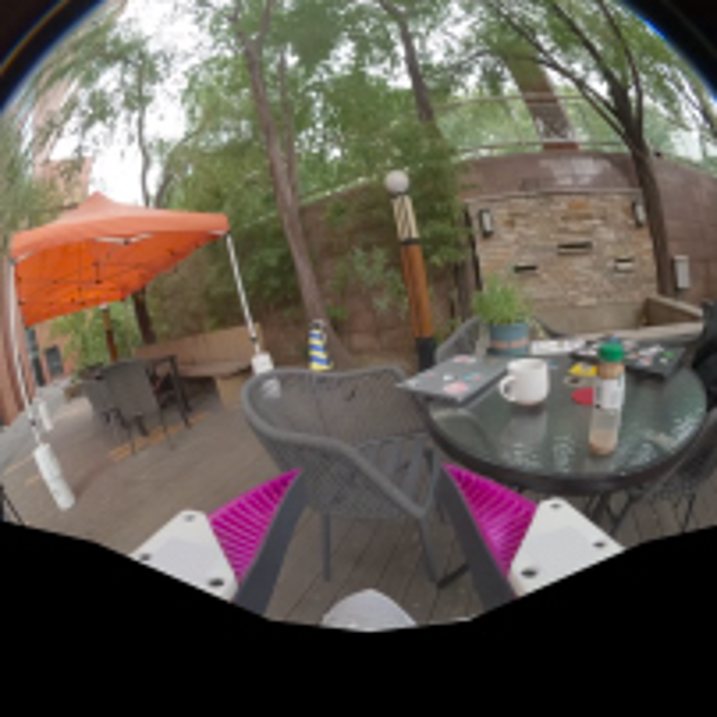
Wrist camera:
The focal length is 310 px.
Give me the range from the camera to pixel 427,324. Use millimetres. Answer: Approximately 2891 millimetres.
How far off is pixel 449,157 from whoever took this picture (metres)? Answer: Looks like 2.607 metres.
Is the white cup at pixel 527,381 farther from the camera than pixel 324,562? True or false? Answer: false
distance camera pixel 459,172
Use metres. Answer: Roughly 2.709 metres from the viewpoint.
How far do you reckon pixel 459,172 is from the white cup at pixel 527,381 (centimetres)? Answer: roughly 302.1 centimetres
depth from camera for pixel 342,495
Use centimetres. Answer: The camera is 77.9 centimetres from pixel 342,495.
